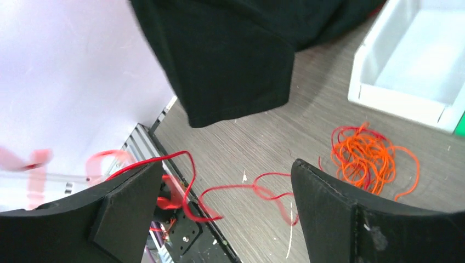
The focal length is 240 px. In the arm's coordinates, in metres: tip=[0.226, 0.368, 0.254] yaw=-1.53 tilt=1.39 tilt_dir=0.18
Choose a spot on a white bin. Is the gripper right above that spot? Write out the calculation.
White bin: pixel (407, 79)
Spot straight below the gripper: (331, 212)
Error right in the image ~ 0.135 m
Error up in the image ~ 0.161 m
Image right, in the arm's axes = (cos(yaw), sin(yaw)) = (cos(-1.53), sin(-1.53)) = (0.041, -0.999)
Image up, in the arm's axes = (-sin(yaw), cos(yaw)) = (0.999, 0.041)
Move = error right * image right + error up * image up = 0.135 * (0.041, -0.999) + 0.161 * (0.999, 0.041) = (0.166, -0.128) m
New position = tip + move = (0.226, 0.368) + (0.166, -0.128) = (0.392, 0.240) m
Distance to move = sqrt(0.166**2 + (-0.128)**2) = 0.210 m
Lined up (within 0.02 m)? 0.210 >= 0.02, so no
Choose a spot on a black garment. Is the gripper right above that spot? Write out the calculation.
Black garment: pixel (225, 43)
Spot straight below the gripper: (331, 212)
Error right in the image ~ -0.029 m
Error up in the image ~ 0.157 m
Image right, in the arm's axes = (cos(yaw), sin(yaw)) = (cos(-1.53), sin(-1.53)) = (0.041, -0.999)
Image up, in the arm's axes = (-sin(yaw), cos(yaw)) = (0.999, 0.041)
Move = error right * image right + error up * image up = -0.029 * (0.041, -0.999) + 0.157 * (0.999, 0.041) = (0.156, 0.035) m
New position = tip + move = (0.226, 0.368) + (0.156, 0.035) = (0.382, 0.403) m
Distance to move = sqrt(0.156**2 + 0.035**2) = 0.160 m
Lined up (within 0.02 m)? 0.160 >= 0.02, so no
